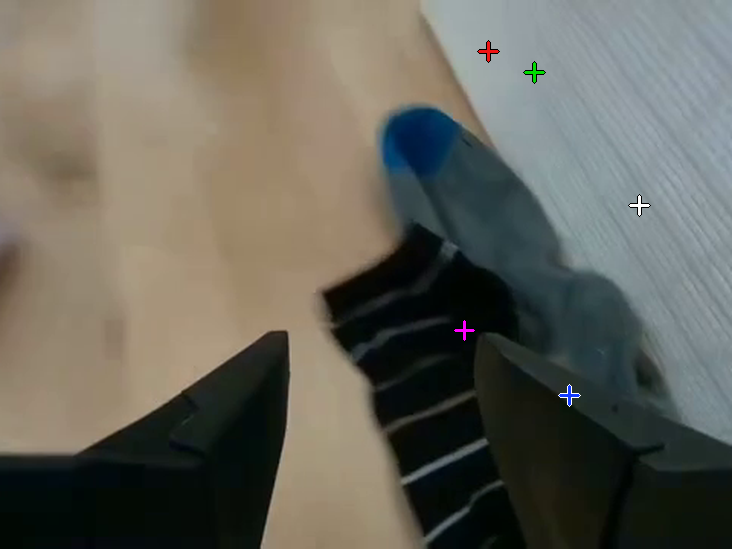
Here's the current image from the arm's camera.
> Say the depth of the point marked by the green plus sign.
About 23.4 cm
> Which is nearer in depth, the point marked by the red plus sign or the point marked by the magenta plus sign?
The point marked by the magenta plus sign
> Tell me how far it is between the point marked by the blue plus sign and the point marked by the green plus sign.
About 20.0 cm
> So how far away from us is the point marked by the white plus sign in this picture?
About 19.4 cm
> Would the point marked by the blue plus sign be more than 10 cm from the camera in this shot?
No
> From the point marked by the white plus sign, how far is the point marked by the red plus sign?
About 12.3 cm
